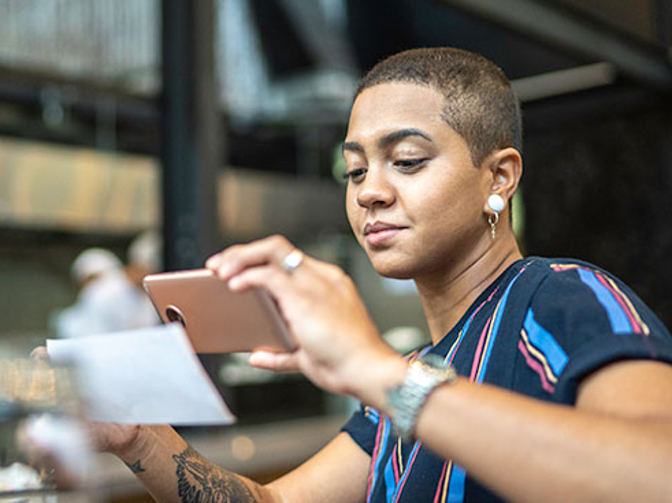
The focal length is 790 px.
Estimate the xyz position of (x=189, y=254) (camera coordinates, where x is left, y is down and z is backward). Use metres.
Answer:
(0.57, 0.01, -3.08)

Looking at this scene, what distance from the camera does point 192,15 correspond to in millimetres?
3108

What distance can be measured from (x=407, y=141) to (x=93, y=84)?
3.17 meters

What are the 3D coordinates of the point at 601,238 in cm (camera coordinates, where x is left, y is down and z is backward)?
(-155, -8, -464)

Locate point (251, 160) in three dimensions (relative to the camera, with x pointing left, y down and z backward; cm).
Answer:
(65, -70, -613)

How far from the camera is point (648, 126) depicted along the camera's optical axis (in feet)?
15.5

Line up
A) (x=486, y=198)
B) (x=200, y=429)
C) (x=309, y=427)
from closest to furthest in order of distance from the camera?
(x=486, y=198), (x=200, y=429), (x=309, y=427)

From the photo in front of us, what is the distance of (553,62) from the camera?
4264 mm

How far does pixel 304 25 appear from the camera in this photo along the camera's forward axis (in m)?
5.29

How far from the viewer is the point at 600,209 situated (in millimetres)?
4658

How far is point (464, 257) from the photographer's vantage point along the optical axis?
3.53ft

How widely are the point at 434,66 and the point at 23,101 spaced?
3664mm

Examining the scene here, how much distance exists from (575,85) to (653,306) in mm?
1369

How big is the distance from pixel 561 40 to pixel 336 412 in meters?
3.51

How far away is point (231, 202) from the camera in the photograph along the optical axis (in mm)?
5946

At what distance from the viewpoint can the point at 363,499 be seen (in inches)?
49.6

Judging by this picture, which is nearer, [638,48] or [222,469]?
[222,469]

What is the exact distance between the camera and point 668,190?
183 inches

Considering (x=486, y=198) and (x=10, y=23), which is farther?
(x=10, y=23)

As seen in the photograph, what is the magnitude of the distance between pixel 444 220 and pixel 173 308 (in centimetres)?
37

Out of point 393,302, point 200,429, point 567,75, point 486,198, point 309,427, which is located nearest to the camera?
point 486,198

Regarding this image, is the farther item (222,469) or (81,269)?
(81,269)

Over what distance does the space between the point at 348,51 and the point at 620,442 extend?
15.8 feet
